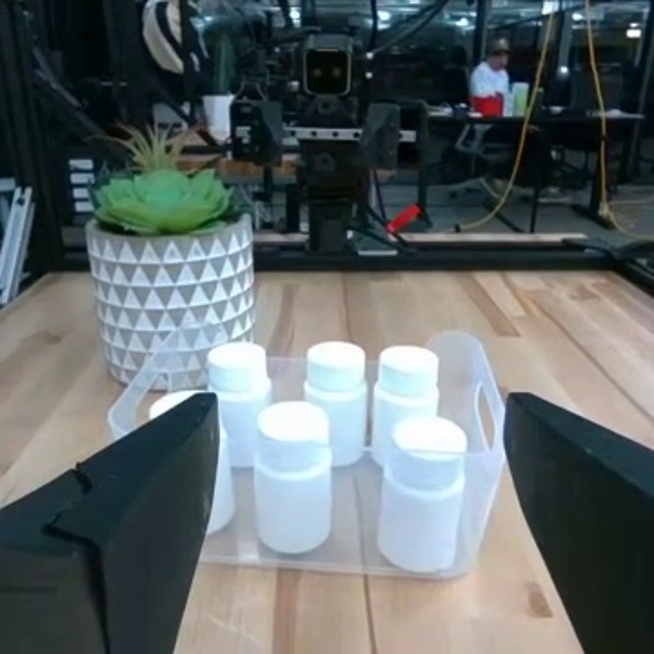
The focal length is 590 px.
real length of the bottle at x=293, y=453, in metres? I'd put the bottle at x=293, y=453 at 0.072 m.
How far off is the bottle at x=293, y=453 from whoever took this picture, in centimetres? 25.9 cm from the camera.
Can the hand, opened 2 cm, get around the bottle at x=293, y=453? no
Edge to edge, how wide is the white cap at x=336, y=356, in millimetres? Approximately 32 mm.
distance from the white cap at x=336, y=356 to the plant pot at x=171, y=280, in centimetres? I get 15.6 cm.
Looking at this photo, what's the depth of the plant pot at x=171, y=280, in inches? 17.0 in from the camera.
